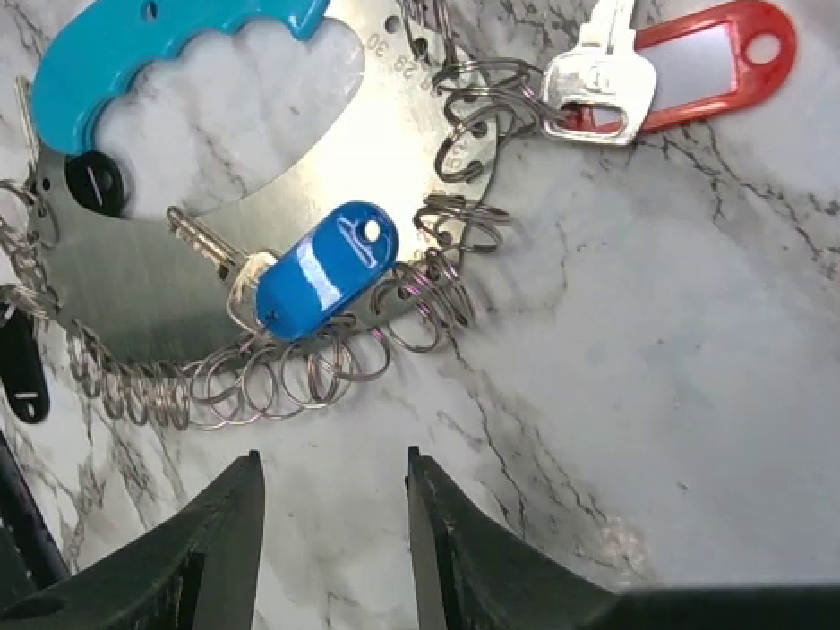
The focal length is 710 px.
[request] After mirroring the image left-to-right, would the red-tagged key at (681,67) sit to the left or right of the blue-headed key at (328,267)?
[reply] left
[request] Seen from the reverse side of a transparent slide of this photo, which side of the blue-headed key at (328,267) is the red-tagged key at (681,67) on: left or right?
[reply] left
